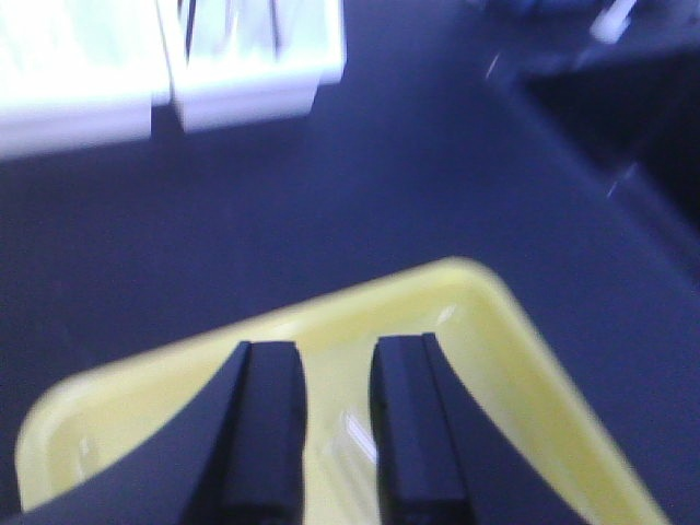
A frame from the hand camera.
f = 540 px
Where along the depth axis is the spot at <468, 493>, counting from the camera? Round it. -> 7 cm
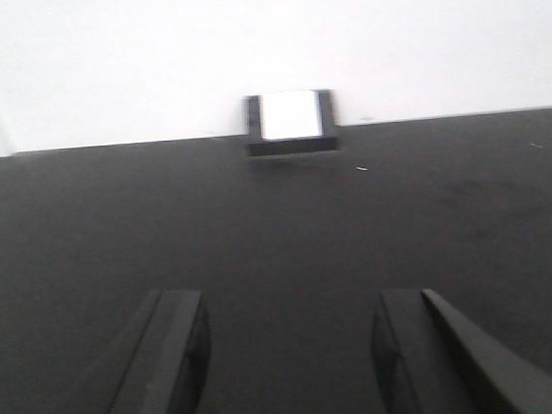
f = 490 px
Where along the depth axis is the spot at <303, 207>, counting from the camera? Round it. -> 63 cm
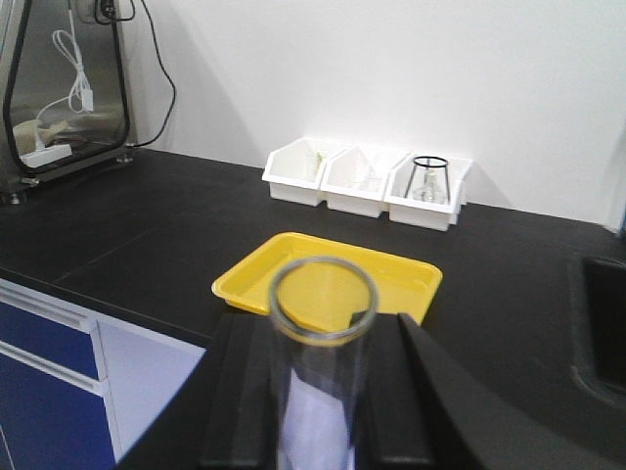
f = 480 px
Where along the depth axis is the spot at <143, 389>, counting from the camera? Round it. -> 94 cm
